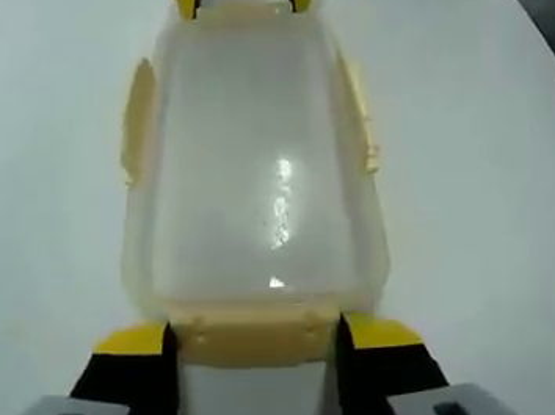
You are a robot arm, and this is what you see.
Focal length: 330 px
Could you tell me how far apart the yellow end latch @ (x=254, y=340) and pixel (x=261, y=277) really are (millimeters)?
Roughly 26 mm
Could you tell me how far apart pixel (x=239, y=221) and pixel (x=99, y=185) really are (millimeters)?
Roughly 77 mm
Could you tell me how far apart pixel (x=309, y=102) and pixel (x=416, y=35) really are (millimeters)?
Roughly 110 mm
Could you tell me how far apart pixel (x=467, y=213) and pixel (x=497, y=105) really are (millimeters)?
Roughly 87 mm
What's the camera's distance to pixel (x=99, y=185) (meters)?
Roughly 0.152 m
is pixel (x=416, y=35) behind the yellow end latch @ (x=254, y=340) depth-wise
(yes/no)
Yes
